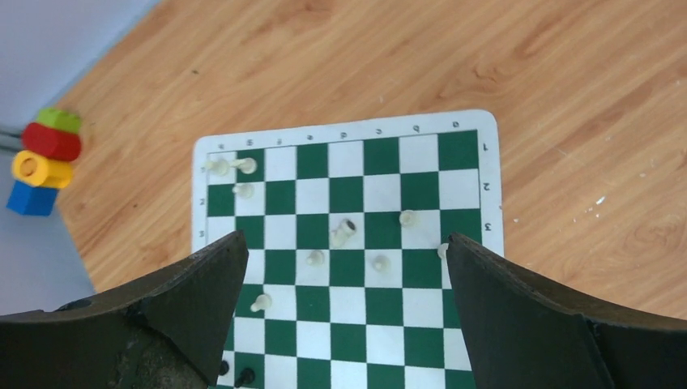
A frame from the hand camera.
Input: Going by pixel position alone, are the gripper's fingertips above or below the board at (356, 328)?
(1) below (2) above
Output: (2)
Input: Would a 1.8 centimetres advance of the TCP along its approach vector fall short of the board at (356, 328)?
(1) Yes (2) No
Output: (1)
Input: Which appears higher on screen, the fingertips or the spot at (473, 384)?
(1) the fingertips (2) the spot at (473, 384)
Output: (1)
